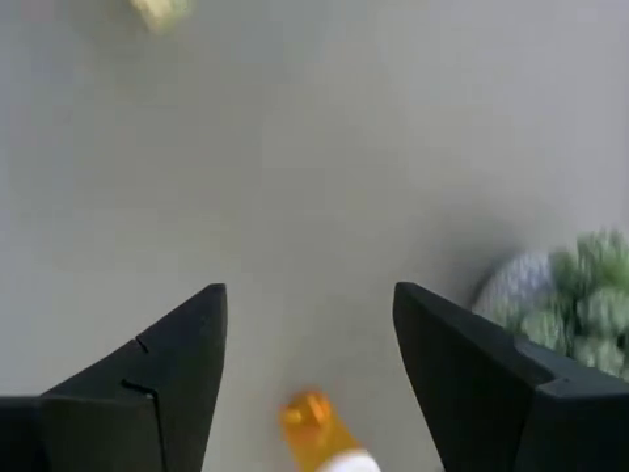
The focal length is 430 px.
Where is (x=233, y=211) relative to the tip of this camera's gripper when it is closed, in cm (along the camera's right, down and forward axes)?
(-4.5, -3.1, 11.9)

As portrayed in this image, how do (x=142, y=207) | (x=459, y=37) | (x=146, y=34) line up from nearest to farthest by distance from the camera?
1. (x=146, y=34)
2. (x=142, y=207)
3. (x=459, y=37)

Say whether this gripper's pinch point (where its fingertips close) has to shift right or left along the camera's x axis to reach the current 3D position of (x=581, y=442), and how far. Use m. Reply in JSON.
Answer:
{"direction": "right", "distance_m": 0.030}

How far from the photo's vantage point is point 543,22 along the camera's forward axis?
27.5 centimetres

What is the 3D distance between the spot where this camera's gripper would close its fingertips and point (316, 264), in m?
0.152

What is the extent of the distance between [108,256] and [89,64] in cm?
9.1

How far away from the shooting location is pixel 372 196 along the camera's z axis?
0.864ft

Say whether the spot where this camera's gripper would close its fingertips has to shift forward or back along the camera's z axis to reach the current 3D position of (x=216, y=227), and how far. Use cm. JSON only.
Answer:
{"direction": "forward", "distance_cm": 11.8}

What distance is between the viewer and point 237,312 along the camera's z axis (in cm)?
25.1

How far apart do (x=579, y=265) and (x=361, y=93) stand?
161mm

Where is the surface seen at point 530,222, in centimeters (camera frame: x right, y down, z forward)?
(15.9, -1.0, 32.9)

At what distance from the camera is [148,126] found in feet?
0.647

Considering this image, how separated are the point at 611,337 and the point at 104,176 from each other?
0.264 meters

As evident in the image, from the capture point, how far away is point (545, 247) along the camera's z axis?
0.346 m

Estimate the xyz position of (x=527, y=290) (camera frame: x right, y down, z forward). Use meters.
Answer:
(0.131, 0.034, 0.276)

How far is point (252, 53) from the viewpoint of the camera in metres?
0.207

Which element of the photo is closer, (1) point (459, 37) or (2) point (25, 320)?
(2) point (25, 320)

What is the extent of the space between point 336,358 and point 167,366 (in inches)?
9.46

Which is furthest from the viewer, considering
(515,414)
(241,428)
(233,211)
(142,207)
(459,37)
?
(241,428)

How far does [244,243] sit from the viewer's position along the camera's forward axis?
0.781 ft

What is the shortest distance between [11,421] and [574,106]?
1.181 feet

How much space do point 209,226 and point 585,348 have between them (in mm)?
202

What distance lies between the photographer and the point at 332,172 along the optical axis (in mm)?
247

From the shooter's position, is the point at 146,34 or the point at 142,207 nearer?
the point at 146,34

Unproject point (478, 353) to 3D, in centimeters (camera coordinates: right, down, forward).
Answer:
(2.7, 1.9, 7.2)

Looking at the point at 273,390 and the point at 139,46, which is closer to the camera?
the point at 139,46

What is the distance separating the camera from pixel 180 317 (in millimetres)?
83
